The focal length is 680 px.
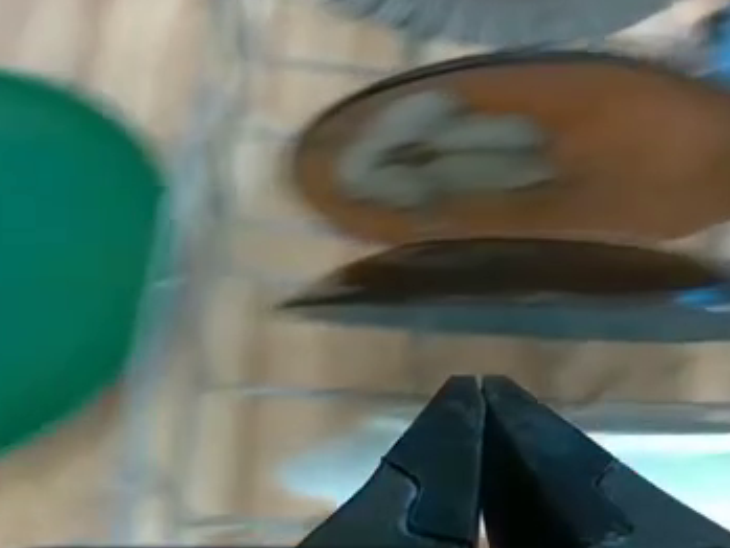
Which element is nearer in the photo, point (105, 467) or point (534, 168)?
point (534, 168)

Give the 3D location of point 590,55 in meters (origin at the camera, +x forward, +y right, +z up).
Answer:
(0.238, 0.081, 0.078)

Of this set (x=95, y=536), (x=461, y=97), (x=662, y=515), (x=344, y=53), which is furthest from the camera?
(x=344, y=53)

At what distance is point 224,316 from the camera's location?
41.4cm

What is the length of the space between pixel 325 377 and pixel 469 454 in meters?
0.328

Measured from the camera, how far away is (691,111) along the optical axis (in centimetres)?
25.4

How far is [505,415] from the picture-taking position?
8.7 cm

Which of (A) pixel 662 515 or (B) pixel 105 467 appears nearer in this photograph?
(A) pixel 662 515

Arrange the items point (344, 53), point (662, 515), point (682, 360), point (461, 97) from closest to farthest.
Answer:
point (662, 515), point (461, 97), point (682, 360), point (344, 53)

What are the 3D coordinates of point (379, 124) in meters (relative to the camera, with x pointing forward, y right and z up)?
(0.276, 0.007, 0.060)

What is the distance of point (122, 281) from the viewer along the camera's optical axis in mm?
409

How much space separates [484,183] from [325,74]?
248 millimetres

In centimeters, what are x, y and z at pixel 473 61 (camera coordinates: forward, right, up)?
(24.6, 4.0, 7.7)

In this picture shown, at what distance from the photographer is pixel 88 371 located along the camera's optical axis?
14.89 inches

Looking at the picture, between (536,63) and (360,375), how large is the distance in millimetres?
218

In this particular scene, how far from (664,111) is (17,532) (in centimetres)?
35.5

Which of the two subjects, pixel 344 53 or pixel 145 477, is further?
pixel 344 53

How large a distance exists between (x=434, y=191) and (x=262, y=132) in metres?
0.207

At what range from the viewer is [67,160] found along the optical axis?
1.455 feet

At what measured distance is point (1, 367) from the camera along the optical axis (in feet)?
1.254

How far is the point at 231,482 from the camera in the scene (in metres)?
0.368

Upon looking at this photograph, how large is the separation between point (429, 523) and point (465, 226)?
0.935ft

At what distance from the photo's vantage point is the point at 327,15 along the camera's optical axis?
0.544 metres
